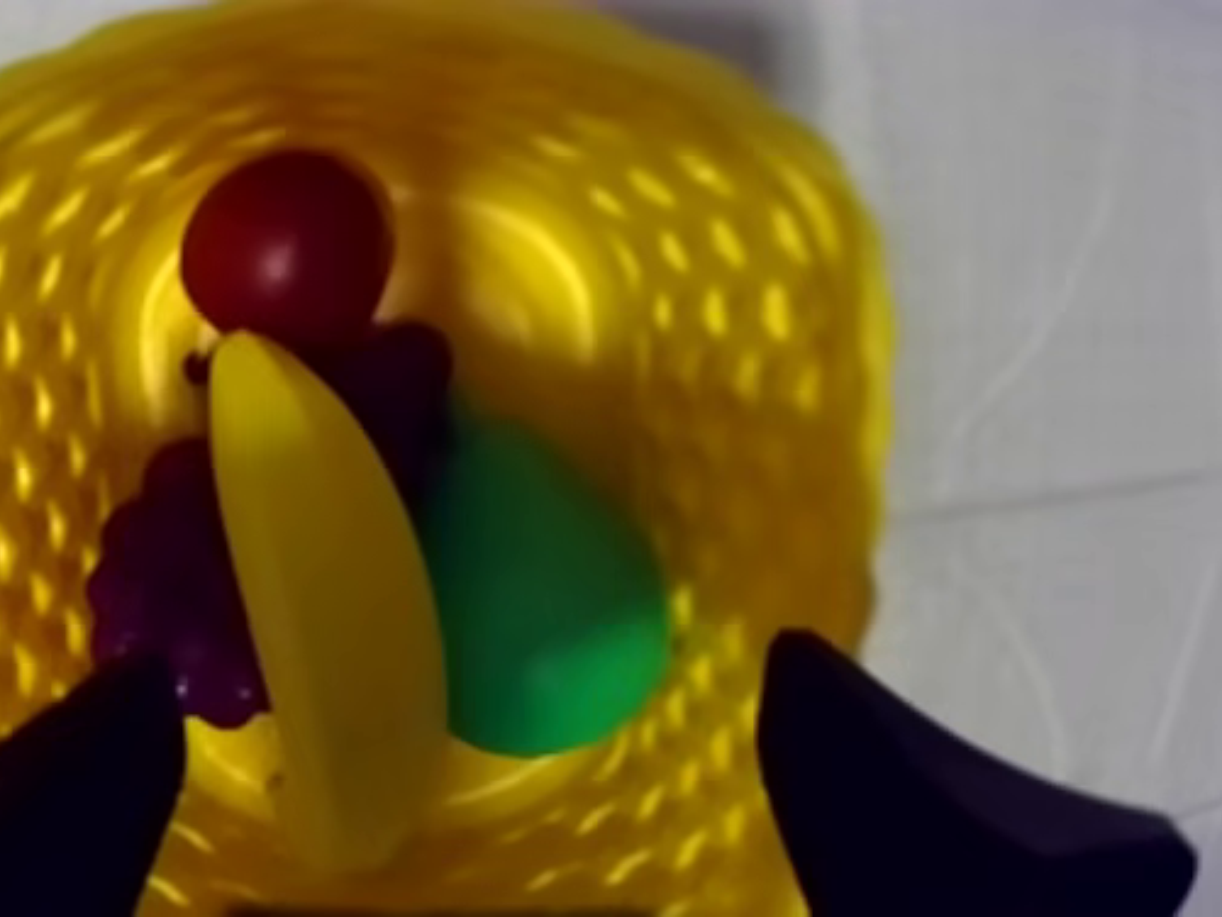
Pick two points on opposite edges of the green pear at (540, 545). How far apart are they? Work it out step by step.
Physical span ≈ 7.9 cm
Endpoints: (523, 432), (573, 750)
Span in pixels = √((573 - 523)² + (750 - 432)²) = 322 px
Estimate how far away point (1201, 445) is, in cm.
28.3
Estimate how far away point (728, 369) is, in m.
0.20
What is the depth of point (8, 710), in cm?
17.9
